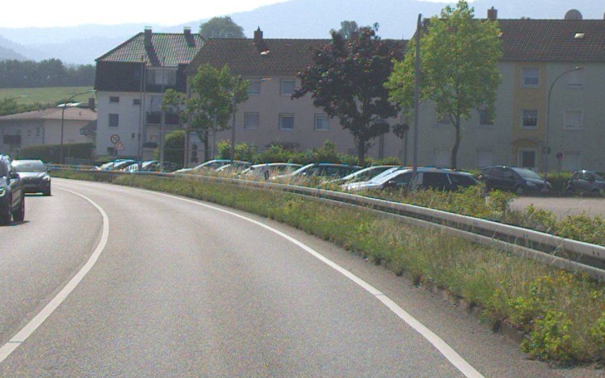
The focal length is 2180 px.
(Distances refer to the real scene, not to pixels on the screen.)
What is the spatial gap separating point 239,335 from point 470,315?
11.3ft

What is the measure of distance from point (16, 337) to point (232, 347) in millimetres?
2025

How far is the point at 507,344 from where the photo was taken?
60.5ft

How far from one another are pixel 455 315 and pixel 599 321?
4.63 metres

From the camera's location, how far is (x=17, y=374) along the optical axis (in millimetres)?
15627

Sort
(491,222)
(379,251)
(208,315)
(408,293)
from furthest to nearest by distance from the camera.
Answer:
(379,251) > (491,222) > (408,293) > (208,315)

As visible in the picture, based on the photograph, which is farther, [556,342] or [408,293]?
[408,293]

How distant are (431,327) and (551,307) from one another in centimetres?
239

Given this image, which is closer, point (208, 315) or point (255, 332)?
point (255, 332)

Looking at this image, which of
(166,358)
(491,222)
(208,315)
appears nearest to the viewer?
(166,358)

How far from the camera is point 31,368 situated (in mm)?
16199

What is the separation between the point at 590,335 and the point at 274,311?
6.15 meters

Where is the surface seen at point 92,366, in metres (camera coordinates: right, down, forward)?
(-1.58, 1.33, 16.35)

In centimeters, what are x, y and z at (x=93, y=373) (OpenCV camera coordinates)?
(-152, 133, 1577)

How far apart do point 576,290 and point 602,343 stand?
71.4 inches

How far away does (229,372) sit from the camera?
1590cm

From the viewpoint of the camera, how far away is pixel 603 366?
53.2 ft

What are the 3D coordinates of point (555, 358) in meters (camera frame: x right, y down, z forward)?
(1.94, 1.30, 16.77)

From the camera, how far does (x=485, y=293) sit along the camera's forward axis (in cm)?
2172

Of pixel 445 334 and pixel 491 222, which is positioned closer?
pixel 445 334

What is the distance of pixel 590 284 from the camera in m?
18.6

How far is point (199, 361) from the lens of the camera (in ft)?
55.4

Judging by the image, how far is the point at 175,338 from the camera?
1890 centimetres
